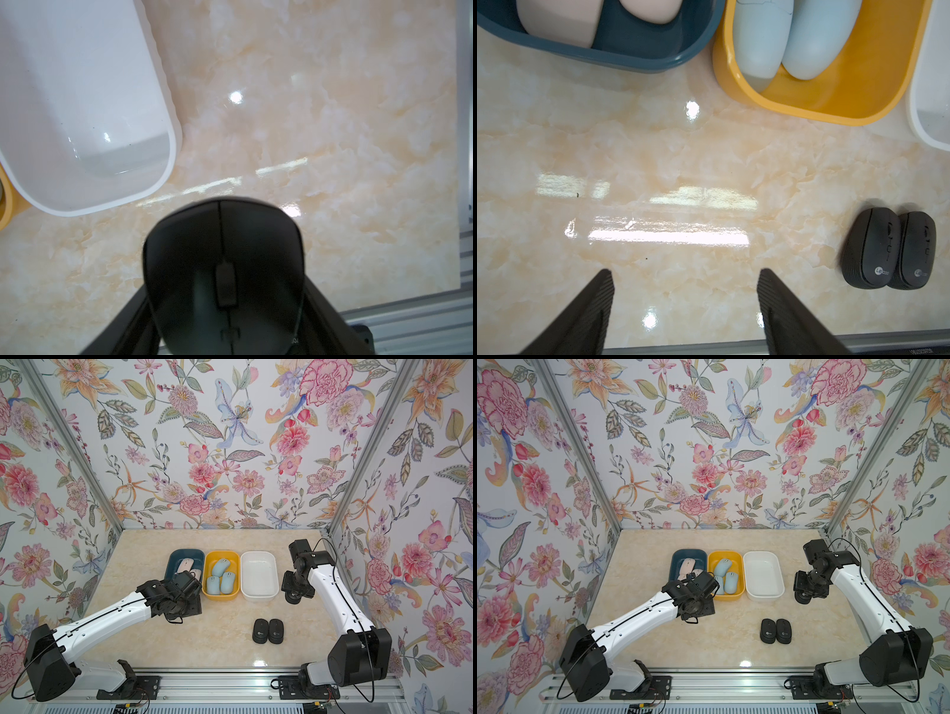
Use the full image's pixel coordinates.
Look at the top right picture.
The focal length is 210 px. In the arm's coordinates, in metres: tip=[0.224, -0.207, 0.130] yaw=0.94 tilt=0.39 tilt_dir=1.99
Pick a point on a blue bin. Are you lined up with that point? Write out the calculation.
Blue bin: at (636, 60)
Going straight down, the gripper lands at: (663, 199)
Gap right in the image ≈ -0.020 m
Gap up in the image ≈ 0.104 m
Image right, in the arm's axes = (cos(yaw), sin(yaw)) = (cos(0.94), sin(0.94)) = (0.590, 0.808)
Image up, in the arm's axes = (-sin(yaw), cos(yaw)) = (-0.808, 0.590)
Move = gap right × image right + gap up × image up = -0.020 × (0.590, 0.808) + 0.104 × (-0.808, 0.590) = (-0.096, 0.045) m
Goal = tip + move = (0.224, -0.207) + (-0.096, 0.045) = (0.128, -0.162) m
Distance to move = √((-0.096)² + 0.045²) = 0.106 m
Lined up (within 0.02 m)? 0.106 ≥ 0.02, so no
